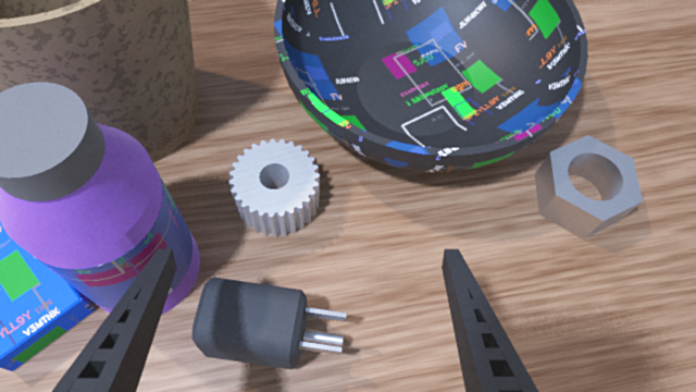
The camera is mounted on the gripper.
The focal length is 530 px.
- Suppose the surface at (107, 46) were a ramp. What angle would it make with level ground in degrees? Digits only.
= 83
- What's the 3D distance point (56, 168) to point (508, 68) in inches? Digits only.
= 9
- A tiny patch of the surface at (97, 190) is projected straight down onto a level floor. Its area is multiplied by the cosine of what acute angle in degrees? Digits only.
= 63
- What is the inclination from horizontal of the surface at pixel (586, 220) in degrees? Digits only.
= 90
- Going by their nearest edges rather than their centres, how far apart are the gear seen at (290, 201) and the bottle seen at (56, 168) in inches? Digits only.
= 1
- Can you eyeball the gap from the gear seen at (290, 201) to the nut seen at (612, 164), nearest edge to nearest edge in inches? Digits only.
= 4
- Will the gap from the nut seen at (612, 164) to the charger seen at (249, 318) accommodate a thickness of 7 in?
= No
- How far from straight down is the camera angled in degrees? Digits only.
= 28
